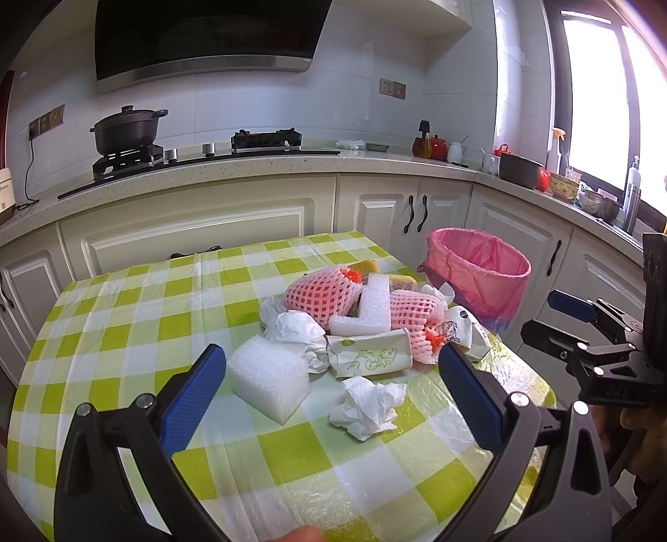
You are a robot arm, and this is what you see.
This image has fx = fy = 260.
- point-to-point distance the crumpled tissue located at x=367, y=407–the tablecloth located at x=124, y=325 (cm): 38.4
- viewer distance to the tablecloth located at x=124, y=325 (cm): 31.2
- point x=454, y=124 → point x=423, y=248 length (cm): 75.1
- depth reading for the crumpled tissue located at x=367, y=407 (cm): 20.6
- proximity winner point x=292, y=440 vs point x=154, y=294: point x=292, y=440
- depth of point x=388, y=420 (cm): 22.2
